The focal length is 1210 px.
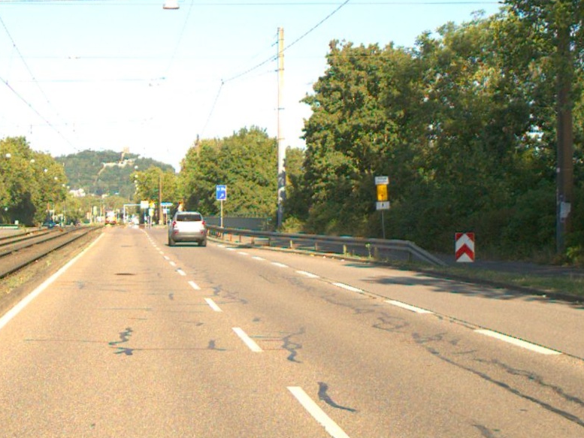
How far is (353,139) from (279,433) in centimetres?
5975

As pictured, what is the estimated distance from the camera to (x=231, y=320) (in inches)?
706

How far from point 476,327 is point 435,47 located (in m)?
36.6

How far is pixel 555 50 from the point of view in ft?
112

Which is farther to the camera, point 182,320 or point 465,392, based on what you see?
point 182,320

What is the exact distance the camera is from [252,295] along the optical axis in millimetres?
23713

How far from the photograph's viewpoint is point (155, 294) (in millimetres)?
23548

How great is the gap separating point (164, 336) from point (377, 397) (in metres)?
5.27

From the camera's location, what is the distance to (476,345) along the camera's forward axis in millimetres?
15071

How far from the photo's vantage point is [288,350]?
46.2 feet

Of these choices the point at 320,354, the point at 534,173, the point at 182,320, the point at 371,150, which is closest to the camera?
the point at 320,354

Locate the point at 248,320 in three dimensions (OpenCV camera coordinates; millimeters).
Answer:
(-653, 1435, 17999)

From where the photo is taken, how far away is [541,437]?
8764mm

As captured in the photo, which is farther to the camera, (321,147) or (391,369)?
(321,147)

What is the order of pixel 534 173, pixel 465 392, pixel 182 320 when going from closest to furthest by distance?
1. pixel 465 392
2. pixel 182 320
3. pixel 534 173

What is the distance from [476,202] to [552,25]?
18904 mm

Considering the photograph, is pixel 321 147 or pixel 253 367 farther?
pixel 321 147

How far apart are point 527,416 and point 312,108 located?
6666cm

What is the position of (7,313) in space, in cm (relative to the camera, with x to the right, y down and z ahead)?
(-435, 139, 1832)

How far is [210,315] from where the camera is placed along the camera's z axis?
18.8m

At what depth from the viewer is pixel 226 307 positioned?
2026 cm

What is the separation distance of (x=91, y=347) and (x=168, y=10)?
95.9 feet

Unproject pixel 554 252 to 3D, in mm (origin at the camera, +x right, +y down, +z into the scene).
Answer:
(7862, 948, 37737)
